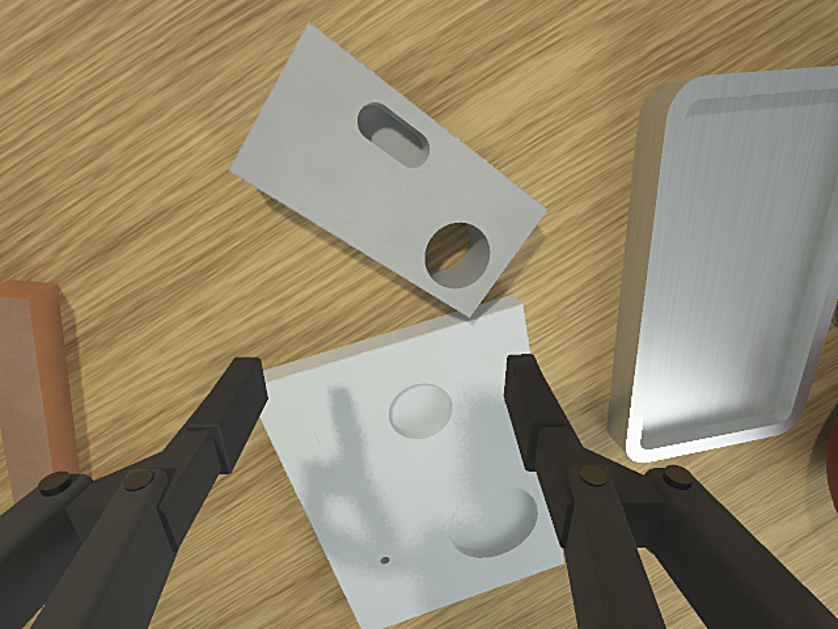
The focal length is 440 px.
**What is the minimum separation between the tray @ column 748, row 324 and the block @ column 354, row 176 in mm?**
53 millimeters

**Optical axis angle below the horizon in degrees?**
66 degrees

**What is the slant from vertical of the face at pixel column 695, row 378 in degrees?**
90 degrees

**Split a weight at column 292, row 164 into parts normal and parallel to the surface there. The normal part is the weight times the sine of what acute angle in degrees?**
90 degrees

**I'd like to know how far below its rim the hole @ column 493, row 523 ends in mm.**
5 millimeters

